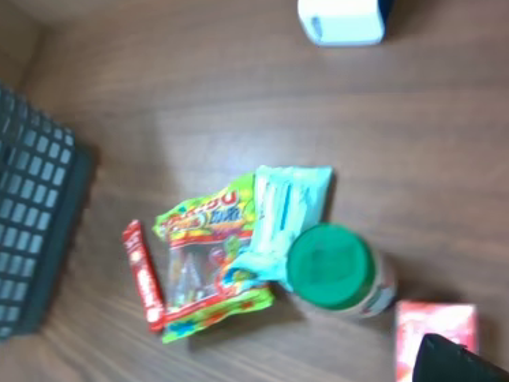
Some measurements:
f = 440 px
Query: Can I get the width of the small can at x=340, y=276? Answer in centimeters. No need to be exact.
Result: 6 cm
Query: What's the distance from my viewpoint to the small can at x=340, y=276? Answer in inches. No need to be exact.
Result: 13 in
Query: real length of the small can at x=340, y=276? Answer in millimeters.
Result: 98 mm
